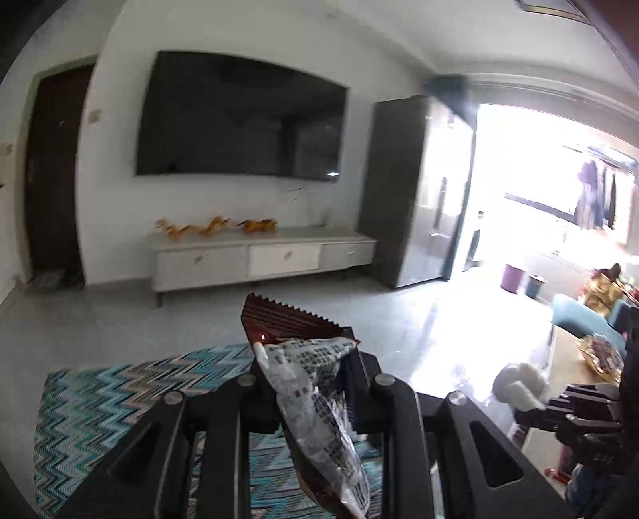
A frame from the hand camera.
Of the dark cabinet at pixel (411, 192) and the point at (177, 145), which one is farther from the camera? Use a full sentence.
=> Ranking the point at (177, 145) and the dark cabinet at pixel (411, 192) by depth, the farther comes out as the dark cabinet at pixel (411, 192).
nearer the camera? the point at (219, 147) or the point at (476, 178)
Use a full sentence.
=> Between the point at (219, 147) and the point at (476, 178), the one that comes first in depth is the point at (219, 147).
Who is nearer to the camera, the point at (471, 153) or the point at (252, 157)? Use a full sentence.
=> Comparing the point at (471, 153) and the point at (252, 157), the smaller distance from the camera belongs to the point at (252, 157).
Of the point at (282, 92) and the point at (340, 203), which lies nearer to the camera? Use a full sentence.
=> Of the point at (282, 92) and the point at (340, 203), the one in front from the camera's view is the point at (282, 92).
